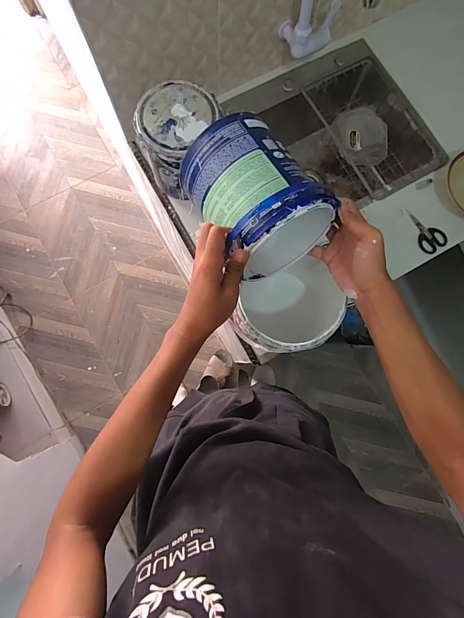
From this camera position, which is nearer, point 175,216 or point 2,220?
point 175,216

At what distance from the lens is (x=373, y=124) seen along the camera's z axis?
0.843 meters

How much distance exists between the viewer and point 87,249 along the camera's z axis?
5.306ft

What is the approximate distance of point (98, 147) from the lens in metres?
1.728

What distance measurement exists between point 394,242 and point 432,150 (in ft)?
0.901

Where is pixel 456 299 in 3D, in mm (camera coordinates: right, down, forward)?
(1064, -43, 1524)

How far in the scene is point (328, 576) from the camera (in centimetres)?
22.1

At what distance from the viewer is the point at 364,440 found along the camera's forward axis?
1.475 meters

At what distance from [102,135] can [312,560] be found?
2.019 m

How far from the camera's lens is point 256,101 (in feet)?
2.608

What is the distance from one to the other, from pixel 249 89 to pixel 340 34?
287mm

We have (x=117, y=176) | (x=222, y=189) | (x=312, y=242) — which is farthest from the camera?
(x=117, y=176)

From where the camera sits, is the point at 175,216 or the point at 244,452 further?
the point at 175,216

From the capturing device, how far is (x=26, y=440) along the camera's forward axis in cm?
134.5

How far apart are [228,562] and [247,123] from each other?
45.6 centimetres

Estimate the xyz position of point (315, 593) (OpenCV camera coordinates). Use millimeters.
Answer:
(55, 186, 210)

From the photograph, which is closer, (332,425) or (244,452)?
(244,452)

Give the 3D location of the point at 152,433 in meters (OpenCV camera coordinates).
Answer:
(-0.092, 0.143, 0.370)

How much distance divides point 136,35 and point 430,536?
2.665 feet

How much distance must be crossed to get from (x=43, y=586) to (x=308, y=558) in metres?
0.226

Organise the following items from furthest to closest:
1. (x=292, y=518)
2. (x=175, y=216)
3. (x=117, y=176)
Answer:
1. (x=117, y=176)
2. (x=175, y=216)
3. (x=292, y=518)

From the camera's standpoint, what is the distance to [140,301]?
5.078ft

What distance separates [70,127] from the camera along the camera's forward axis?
1.763 m
